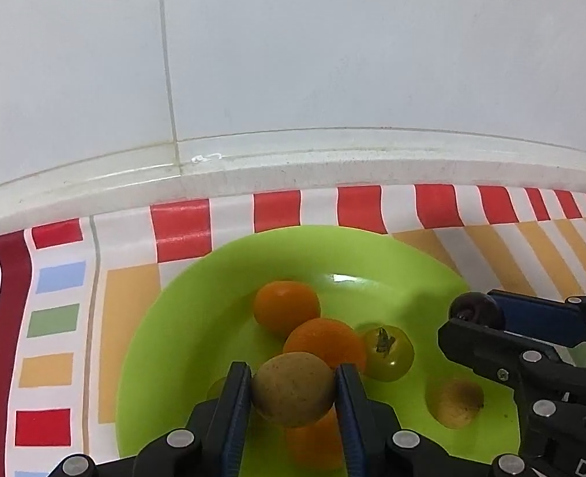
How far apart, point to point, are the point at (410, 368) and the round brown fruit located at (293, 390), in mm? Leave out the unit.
91
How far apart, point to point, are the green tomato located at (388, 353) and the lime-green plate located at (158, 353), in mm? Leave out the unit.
115
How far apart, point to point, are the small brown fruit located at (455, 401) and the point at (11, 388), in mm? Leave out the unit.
252
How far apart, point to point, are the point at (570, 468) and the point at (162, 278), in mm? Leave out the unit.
232
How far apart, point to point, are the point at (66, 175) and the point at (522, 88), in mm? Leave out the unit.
380
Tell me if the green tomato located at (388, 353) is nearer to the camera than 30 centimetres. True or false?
True.
